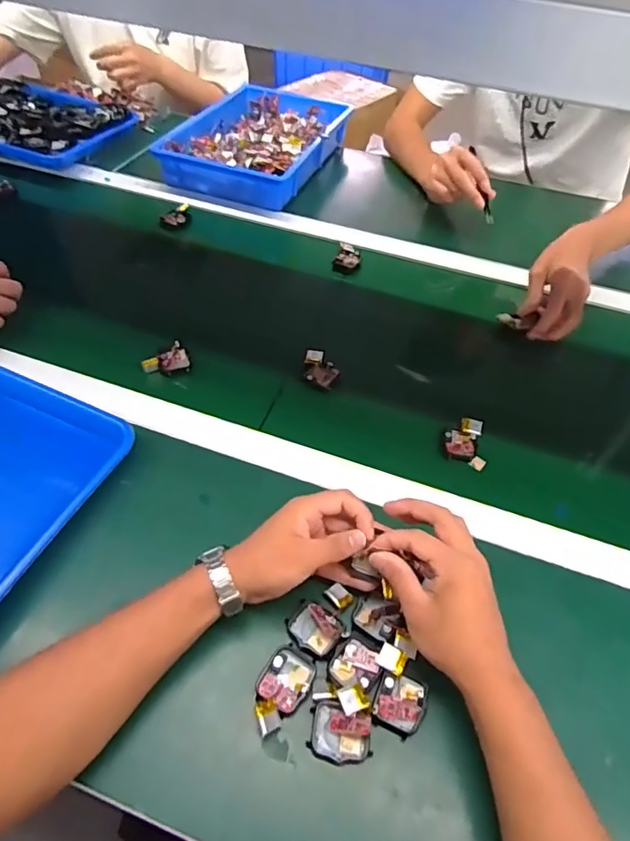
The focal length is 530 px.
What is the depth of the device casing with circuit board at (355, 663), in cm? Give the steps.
Edges: (330, 658), (381, 674)
True span ≈ 4.4 cm
Span in the image = sqrt((381 - 330)^2 + (674 - 658)^2) = 53 px
Depth = focal length * true span / span in the image = 530 * 4.4 / 53 = 44.0 cm
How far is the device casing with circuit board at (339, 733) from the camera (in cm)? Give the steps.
Edges: (335, 701), (335, 764)
True span ≈ 4.8 cm
Span in the image = 764 - 701 = 63 px
Depth = focal length * true span / span in the image = 530 * 4.8 / 63 = 40.4 cm
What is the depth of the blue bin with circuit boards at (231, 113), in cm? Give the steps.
Edges: (149, 149), (352, 110)
True span ≈ 38.5 cm
Span in the image = sqrt((352 - 149)^2 + (149 - 110)^2) = 207 px
Depth = focal length * true span / span in the image = 530 * 38.5 / 207 = 98.6 cm
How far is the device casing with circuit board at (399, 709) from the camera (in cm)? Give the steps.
Edges: (412, 679), (389, 728)
True span ≈ 4.3 cm
Span in the image = sqrt((412 - 389)^2 + (728 - 679)^2) = 54 px
Depth = focal length * true span / span in the image = 530 * 4.3 / 54 = 42.2 cm
